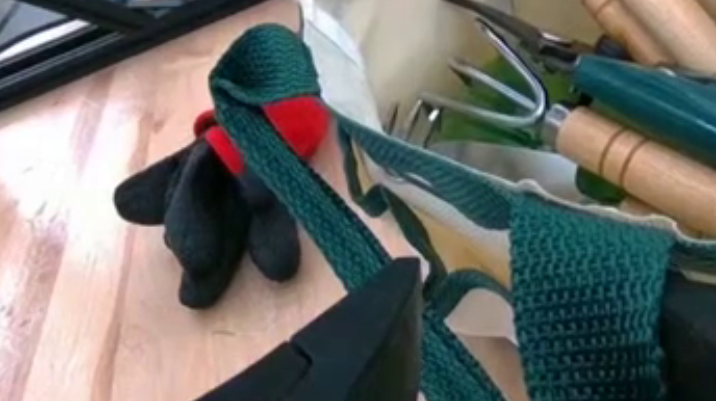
Is the surface at [694, 321] nearer to the camera than the surface at [128, 104], or the other way round?
the surface at [694, 321]
What's the depth to the surface at [123, 188]? Answer in meters. Round it.
about 0.39 m
What's the distance to the surface at [125, 154] from the camera position? Answer in meters. Round it.
about 0.50 m
Distance from the surface at [694, 321] to the surface at [38, 5]? Answer in meters. Round it.
about 0.63 m
Am I right that the surface at [38, 5] is closer to the camera than the surface at [55, 372], or not? Return a boolean.
false
Tell me the distance between the camera and the surface at [250, 397]. Answer in meters. Round it.
about 0.06 m
